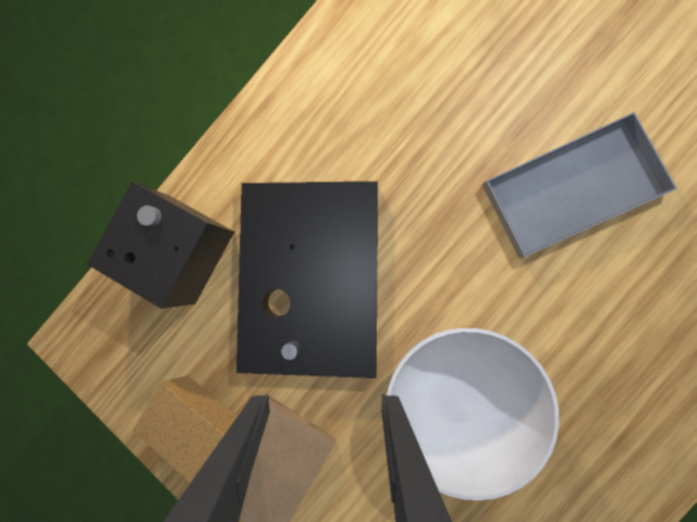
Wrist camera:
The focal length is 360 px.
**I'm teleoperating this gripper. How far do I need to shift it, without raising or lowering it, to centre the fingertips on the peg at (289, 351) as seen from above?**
2.7 inches

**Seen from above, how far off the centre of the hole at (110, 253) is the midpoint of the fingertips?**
9.3 inches

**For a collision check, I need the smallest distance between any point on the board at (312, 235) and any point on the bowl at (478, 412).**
0.8 inches

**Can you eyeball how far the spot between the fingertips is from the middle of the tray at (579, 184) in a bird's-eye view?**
9.5 inches

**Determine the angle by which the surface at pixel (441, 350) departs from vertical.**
48 deg

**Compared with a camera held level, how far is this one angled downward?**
84 deg

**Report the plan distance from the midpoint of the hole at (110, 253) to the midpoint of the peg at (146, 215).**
2.0 inches

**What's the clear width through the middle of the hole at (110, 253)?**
0.3 inches

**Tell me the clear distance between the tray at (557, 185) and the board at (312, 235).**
4.1 inches

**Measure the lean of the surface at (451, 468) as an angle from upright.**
29 deg

